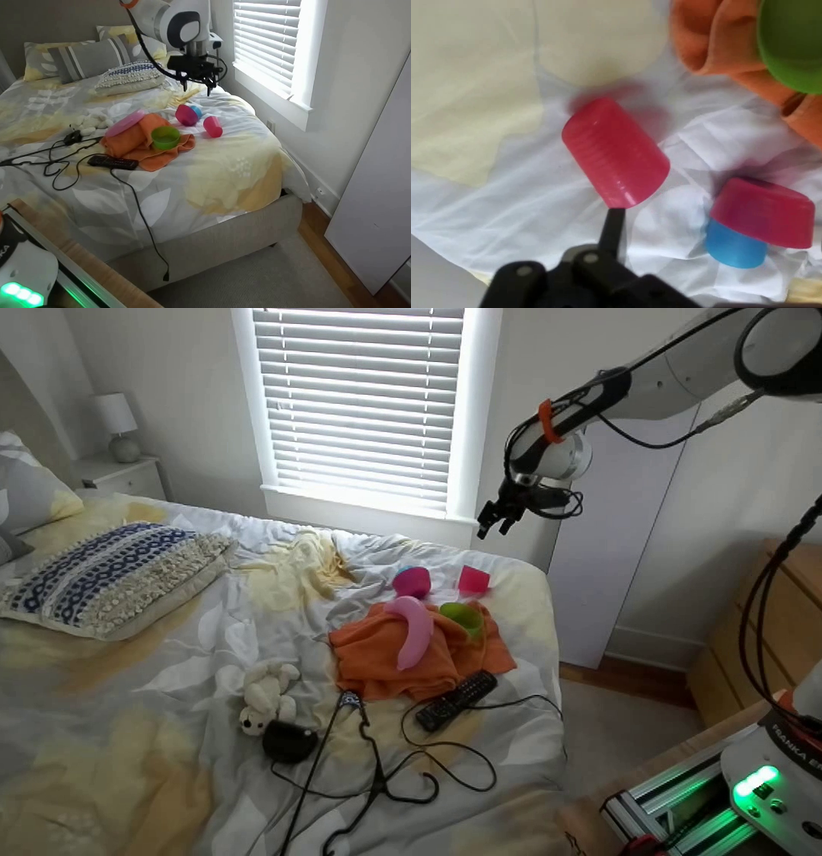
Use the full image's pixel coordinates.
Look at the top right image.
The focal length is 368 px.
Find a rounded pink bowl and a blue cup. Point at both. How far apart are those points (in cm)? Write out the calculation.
Rounded pink bowl: pixel (767, 213), depth ≈ 37.5 cm
Blue cup: pixel (735, 246), depth ≈ 40.3 cm
Gap in the image plane ≈ 4.7 cm
Depth gap = 40.3 − 37.5 = 2.8 cm
Total distance = √(gap in the image plane² + depth gap²) = √(4.7² + 2.8²) = 5.5 cm
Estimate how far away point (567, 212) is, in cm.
40.0
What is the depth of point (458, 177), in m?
0.359
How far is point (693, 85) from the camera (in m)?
0.355
